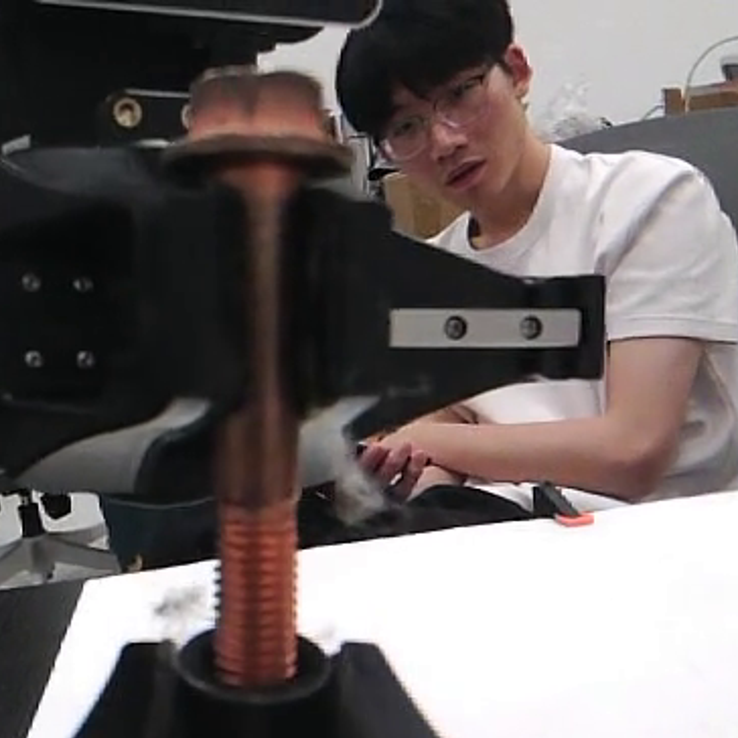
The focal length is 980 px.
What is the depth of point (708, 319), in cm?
89.3
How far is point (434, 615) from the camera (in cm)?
57.1
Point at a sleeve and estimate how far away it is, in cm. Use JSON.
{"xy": [668, 258], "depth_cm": 90.4}
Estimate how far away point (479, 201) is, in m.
1.004
